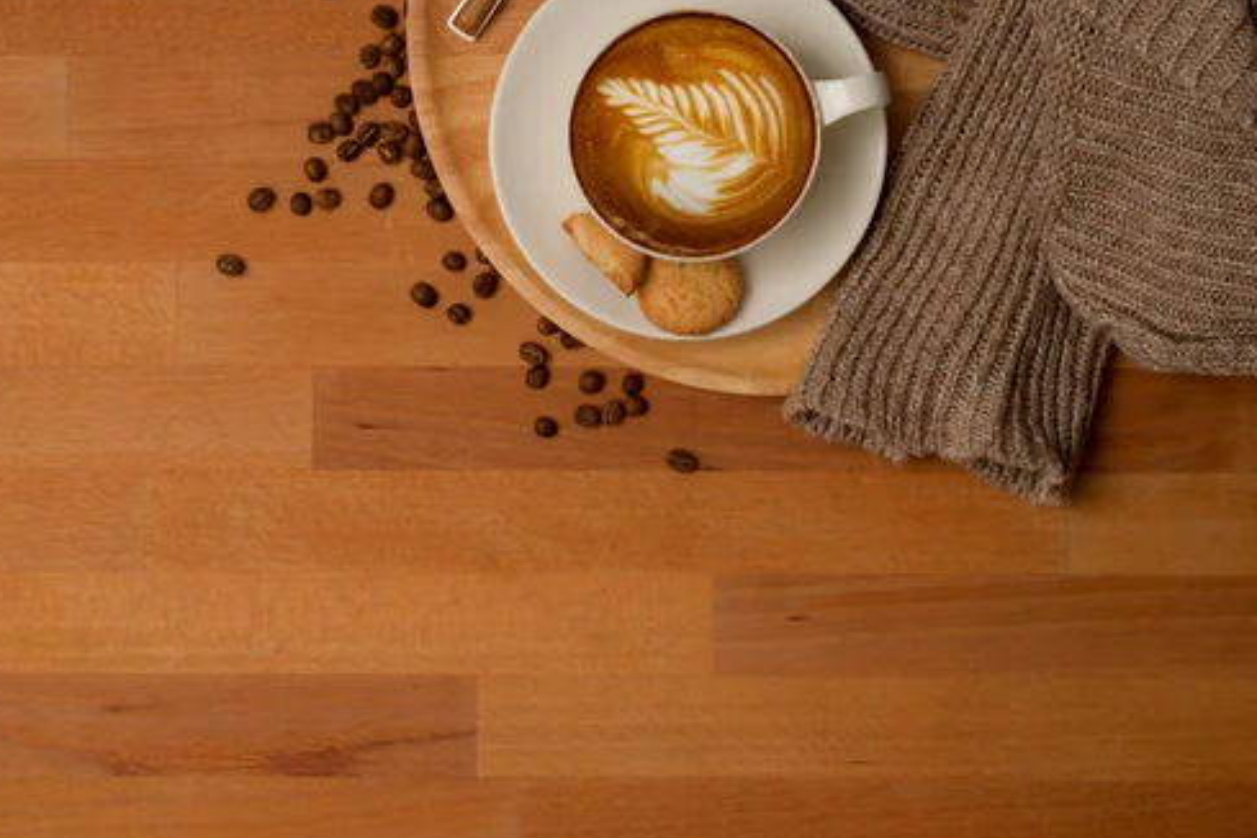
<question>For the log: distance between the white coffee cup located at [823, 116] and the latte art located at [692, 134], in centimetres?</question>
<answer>It's about 5 centimetres.</answer>
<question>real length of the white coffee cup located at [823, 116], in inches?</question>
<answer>Looks like 5 inches.</answer>
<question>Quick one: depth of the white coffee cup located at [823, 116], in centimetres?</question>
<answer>86 centimetres from the camera.</answer>
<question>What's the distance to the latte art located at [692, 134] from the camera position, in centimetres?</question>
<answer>86 centimetres or so.</answer>
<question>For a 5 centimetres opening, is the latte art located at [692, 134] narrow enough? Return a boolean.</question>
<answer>False</answer>
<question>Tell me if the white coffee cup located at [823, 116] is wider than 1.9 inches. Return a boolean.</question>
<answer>True</answer>
